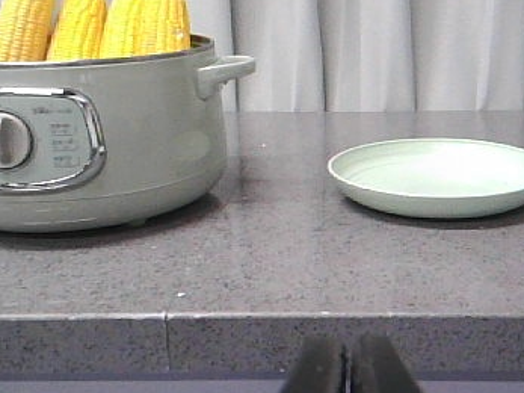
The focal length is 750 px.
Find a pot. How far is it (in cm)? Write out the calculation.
Position in the image: (86, 144)
Opposite edges: (70, 62), (73, 228)
Apparent size = √((73 − 70)² + (228 − 62)²) = 166 px
Real size ≈ 12.2 cm
Distance = focal length × real size / apparent size = 750 × 12.2 / 166 = 55.1 cm
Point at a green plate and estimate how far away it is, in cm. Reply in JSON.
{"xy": [419, 176], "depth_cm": 71.4}
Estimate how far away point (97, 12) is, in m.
0.70
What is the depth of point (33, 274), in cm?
51.8
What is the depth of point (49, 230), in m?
0.57
